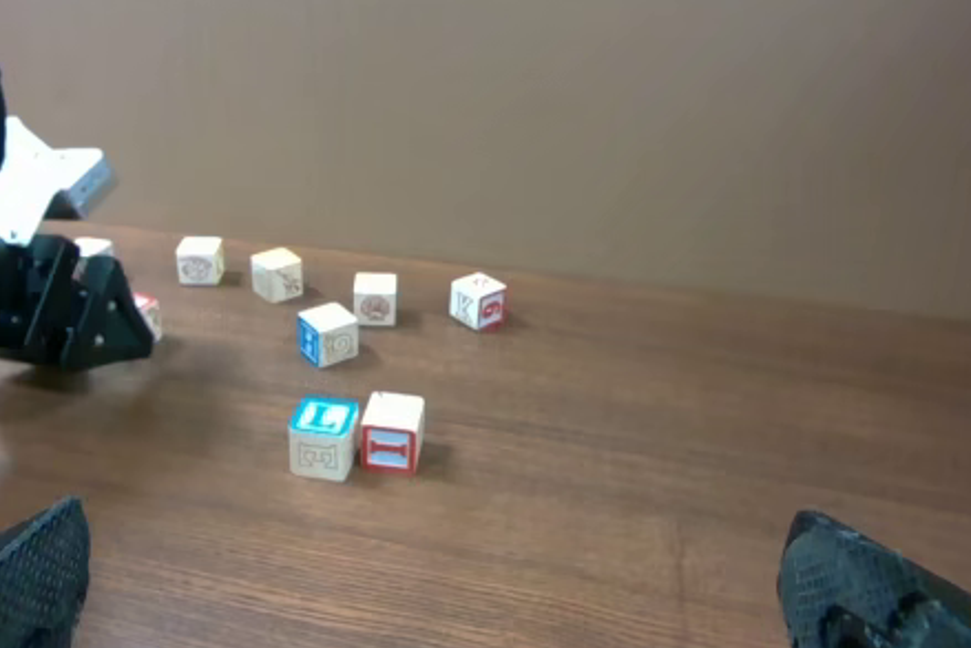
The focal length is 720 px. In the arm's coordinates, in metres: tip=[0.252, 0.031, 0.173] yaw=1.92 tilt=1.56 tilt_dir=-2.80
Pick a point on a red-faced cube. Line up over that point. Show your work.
Red-faced cube: at (390, 439)
Going straight down, the gripper lands: below the picture
Error right in the picture ≈ -0.014 m
Error up in the picture ≈ 0.236 m
Picture right, in the arm's axes = (cos(yaw), sin(yaw)) = (cos(1.92), sin(1.92)) = (-0.342, 0.940)
Picture up, in the arm's axes = (-sin(yaw), cos(yaw)) = (-0.940, -0.342)
Move = error right · picture right + error up · picture up = -0.014 · (-0.342, 0.940) + 0.236 · (-0.940, -0.342) = (-0.217, -0.094) m
Goal = tip + move = (0.252, 0.031) + (-0.217, -0.094) = (0.035, -0.063) m
Distance to move = √((-0.217)² + (-0.094)²) = 0.236 m
Lined up already (within 0.02 m)? 0.236 ≥ 0.02, so no
